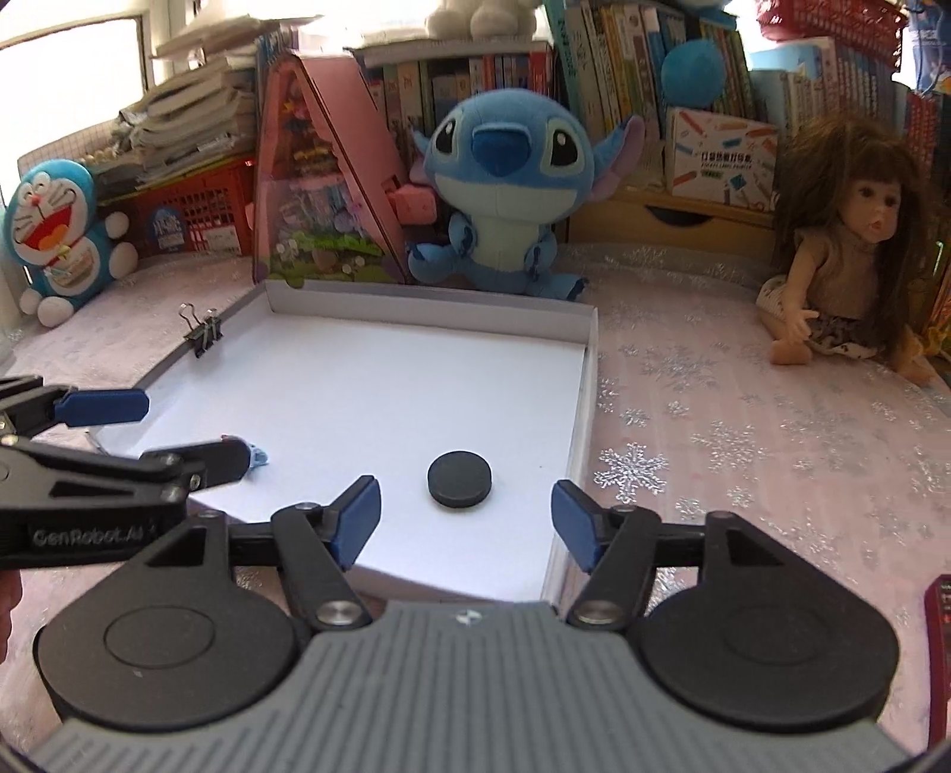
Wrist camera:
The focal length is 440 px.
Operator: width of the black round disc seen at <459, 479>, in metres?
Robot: About 0.034 meters.
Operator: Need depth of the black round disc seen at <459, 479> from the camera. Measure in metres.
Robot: About 0.224 meters.
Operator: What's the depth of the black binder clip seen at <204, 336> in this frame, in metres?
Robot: About 0.313 meters.
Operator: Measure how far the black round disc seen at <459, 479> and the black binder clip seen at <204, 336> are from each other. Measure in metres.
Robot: About 0.245 meters.
